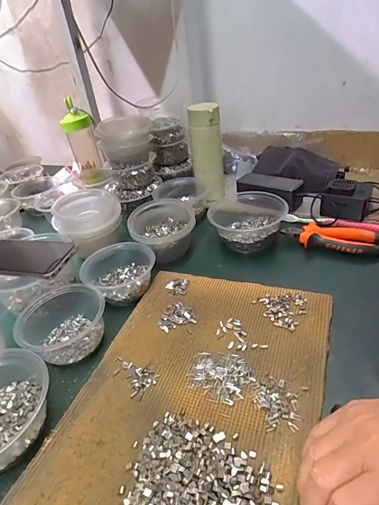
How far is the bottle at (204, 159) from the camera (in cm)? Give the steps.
Edge pixels: (202, 102), (210, 203)
Physical span: about 21.7 cm
Span in pixels = sqrt((210 - 202)^2 + (203 - 102)^2) = 101 px
Focal length: about 330 px
Depth = focal length * physical span / span in pixels = 330 * 21.7 / 101 = 70.9 cm
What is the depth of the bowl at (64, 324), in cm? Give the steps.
Edge pixels: (14, 324), (104, 324)
Physical span: about 12.7 cm
Span in pixels = 104 - 14 = 90 px
Depth = focal length * physical span / span in pixels = 330 * 12.7 / 90 = 46.6 cm
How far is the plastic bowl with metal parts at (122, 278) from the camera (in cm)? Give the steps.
Edge pixels: (78, 273), (151, 273)
Physical span: about 11.6 cm
Span in pixels = 151 - 78 = 73 px
Depth = focal length * physical span / span in pixels = 330 * 11.6 / 73 = 52.4 cm
